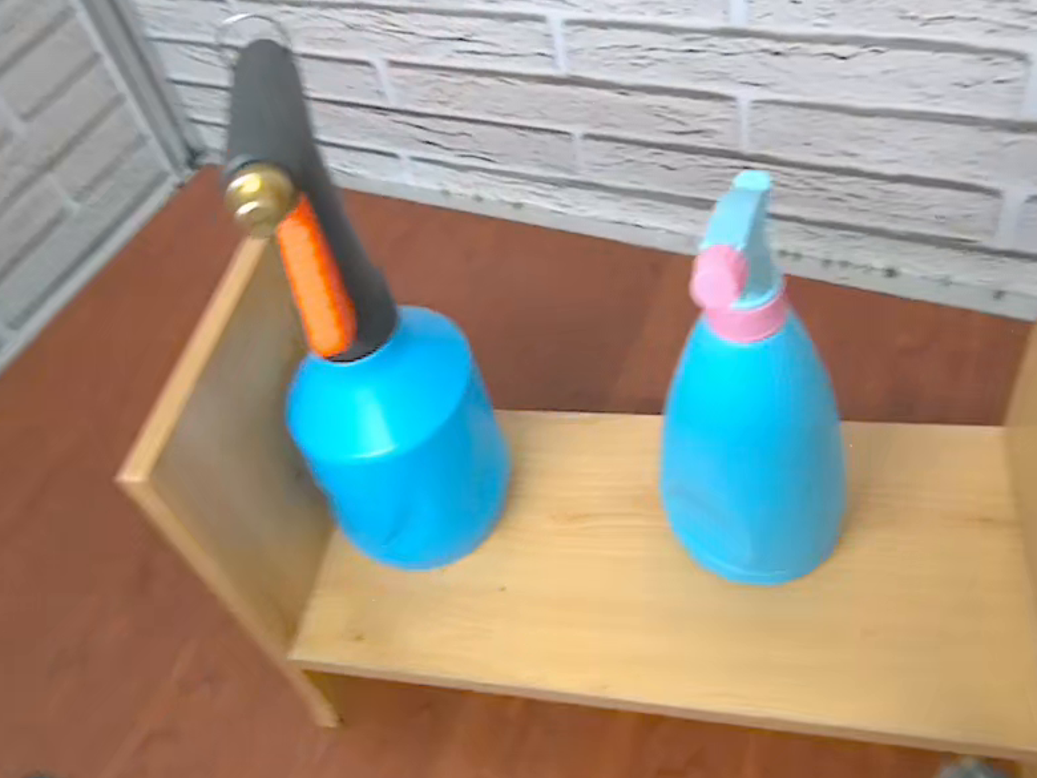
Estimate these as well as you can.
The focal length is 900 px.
Input: Range to the blue pump sprayer near (757, 482) (mm)?
Output: 385
Input: How wide does the hand have to open to take the blue pump sprayer near (757, 482) (mm)?
Output: 63
Input: Please tell me how long the blue pump sprayer near (757, 482) is. I need it in mm.
Output: 183
